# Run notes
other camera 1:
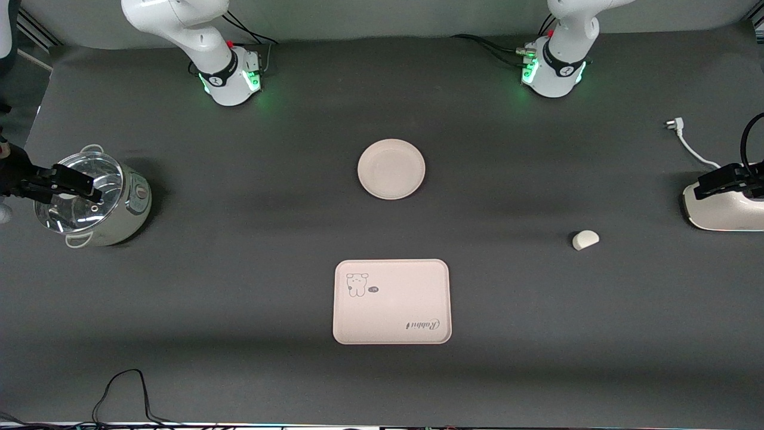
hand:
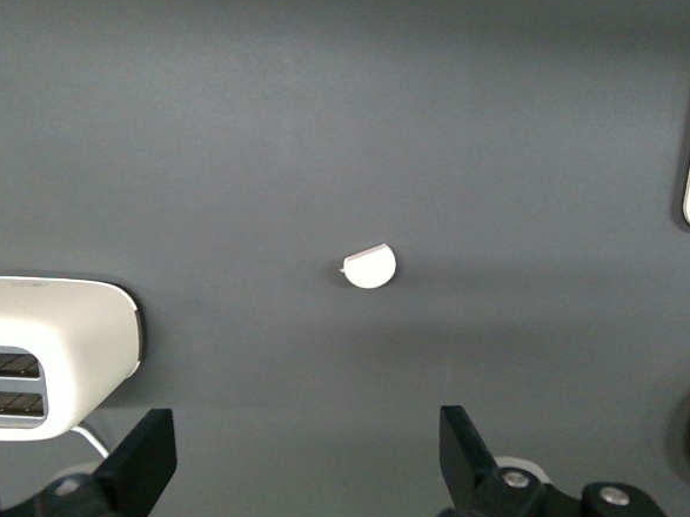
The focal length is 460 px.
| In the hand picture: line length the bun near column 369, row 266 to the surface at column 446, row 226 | 109 mm |
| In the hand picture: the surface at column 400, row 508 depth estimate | 653 mm |
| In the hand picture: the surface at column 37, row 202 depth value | 559 mm |
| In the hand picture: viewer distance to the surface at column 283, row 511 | 655 mm |
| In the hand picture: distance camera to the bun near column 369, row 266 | 553 mm |
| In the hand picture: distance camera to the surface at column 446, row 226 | 568 mm |
